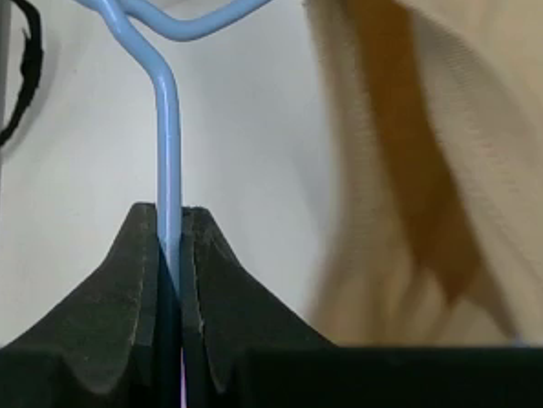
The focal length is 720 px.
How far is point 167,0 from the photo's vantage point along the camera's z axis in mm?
500

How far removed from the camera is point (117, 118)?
0.45 m

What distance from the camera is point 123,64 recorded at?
0.48 m

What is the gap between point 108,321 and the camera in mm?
88

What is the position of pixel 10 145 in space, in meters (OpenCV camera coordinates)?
(-0.174, -0.038, 0.463)

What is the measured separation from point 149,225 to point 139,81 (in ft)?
1.15

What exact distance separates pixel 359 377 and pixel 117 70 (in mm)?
467

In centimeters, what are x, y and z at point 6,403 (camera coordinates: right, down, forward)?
(-1.2, 0.9, 3.2)

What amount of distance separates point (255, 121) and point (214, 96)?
0.04 m

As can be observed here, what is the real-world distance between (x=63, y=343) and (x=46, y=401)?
49 millimetres

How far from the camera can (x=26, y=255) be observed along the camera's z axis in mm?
407

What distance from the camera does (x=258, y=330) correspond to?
87mm

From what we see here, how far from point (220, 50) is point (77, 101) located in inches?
4.02

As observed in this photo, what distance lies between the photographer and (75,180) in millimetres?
431

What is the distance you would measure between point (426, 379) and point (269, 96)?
0.40 metres

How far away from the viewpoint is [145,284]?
10.1 centimetres

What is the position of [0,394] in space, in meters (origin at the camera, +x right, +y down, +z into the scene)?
(-0.012, 0.009, 0.032)

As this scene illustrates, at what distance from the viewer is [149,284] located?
10.2cm
